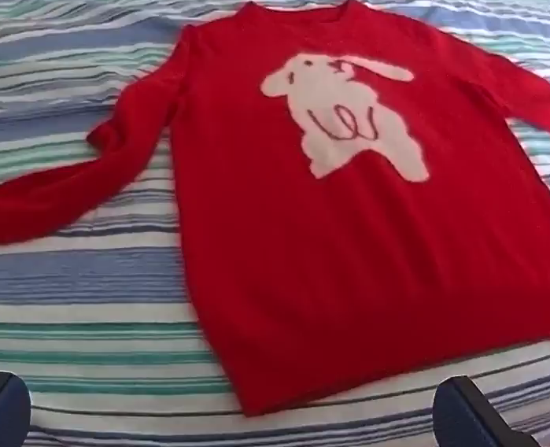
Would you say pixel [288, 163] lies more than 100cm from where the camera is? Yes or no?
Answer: No.
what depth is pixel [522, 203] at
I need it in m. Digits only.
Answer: 0.404
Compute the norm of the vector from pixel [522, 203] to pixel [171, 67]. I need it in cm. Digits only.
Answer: 39.0
